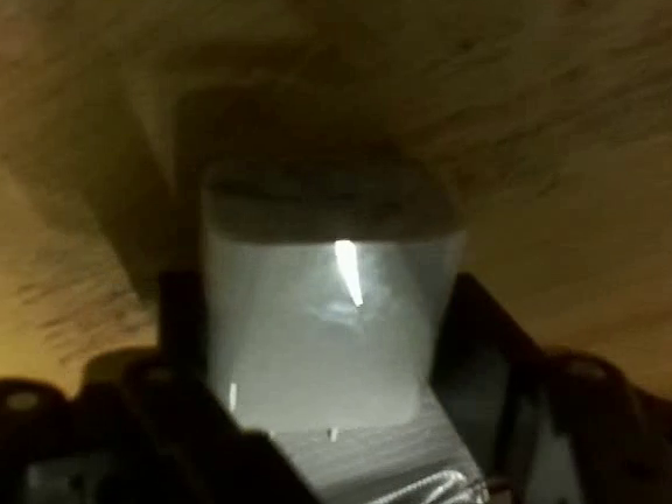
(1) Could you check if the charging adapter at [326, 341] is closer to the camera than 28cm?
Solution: yes
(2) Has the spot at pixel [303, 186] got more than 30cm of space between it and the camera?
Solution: no
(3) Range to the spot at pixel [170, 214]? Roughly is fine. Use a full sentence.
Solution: The spot at pixel [170, 214] has a depth from the camera of 16cm.
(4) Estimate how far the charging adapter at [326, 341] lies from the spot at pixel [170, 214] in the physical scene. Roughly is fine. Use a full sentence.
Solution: Between the spot at pixel [170, 214] and the charging adapter at [326, 341], the distance is 4cm.
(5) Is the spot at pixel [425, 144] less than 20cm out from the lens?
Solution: yes
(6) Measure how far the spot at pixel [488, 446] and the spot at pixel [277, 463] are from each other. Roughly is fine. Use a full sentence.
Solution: The vector from the spot at pixel [488, 446] to the spot at pixel [277, 463] has a length of 6cm.
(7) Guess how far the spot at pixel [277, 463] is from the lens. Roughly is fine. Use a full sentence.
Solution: From where the picture was taken, the spot at pixel [277, 463] is about 10cm away.
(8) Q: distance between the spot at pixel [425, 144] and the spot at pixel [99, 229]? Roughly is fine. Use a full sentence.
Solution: Between the spot at pixel [425, 144] and the spot at pixel [99, 229], the distance is 6cm.
